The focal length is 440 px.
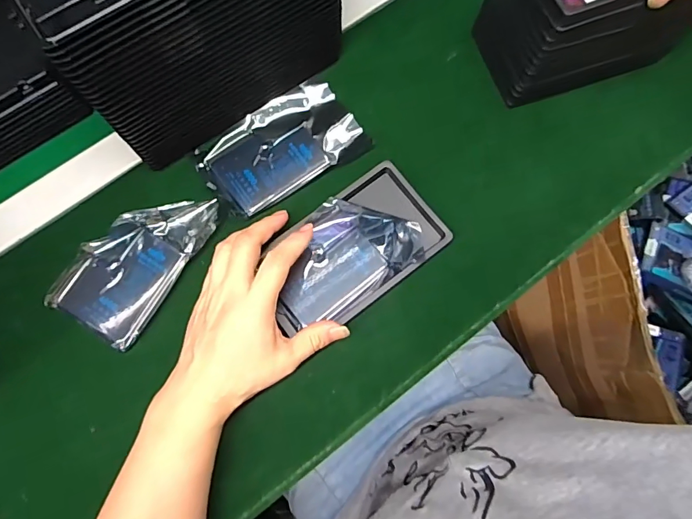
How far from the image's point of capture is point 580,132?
412mm

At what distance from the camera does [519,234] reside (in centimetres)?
38.0

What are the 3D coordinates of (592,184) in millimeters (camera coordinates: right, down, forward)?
(226, -69, 400)

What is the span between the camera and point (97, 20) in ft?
0.85

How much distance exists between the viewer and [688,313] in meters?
0.62

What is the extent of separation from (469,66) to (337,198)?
0.630 feet

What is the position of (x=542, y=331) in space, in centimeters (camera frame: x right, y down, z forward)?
(28.2, 10.3, 62.7)

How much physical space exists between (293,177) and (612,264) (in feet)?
1.20

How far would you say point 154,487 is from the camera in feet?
0.94

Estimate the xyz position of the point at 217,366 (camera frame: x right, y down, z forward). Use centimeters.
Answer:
(-8.9, 7.4, 30.1)

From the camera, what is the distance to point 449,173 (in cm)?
39.2

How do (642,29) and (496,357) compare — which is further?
(496,357)

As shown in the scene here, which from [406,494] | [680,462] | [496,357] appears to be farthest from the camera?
[496,357]

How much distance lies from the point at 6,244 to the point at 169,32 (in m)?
0.24

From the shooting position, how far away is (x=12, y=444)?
334mm

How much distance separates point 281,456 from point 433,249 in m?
0.20

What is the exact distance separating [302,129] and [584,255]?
1.219 ft

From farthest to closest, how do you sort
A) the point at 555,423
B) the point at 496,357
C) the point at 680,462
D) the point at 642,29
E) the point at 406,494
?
1. the point at 496,357
2. the point at 642,29
3. the point at 406,494
4. the point at 555,423
5. the point at 680,462

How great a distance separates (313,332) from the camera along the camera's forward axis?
1.080 feet

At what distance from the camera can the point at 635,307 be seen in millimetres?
453

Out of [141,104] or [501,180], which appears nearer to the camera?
[141,104]

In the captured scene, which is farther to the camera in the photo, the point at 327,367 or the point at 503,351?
the point at 503,351

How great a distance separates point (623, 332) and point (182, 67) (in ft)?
1.65
